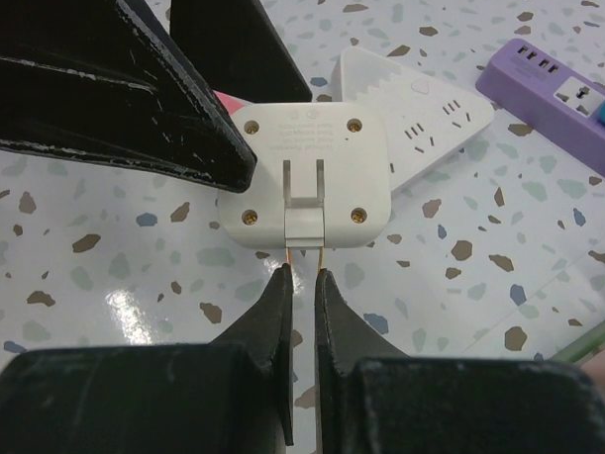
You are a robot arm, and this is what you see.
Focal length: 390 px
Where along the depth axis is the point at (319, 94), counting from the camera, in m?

About 0.353 m.

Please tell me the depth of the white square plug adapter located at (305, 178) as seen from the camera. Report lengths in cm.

Somewhere near 14.4 cm.

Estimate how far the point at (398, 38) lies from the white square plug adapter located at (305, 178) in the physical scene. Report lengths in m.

Estimated: 0.313 m.

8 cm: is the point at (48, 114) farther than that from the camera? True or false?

true

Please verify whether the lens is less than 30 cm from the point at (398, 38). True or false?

false

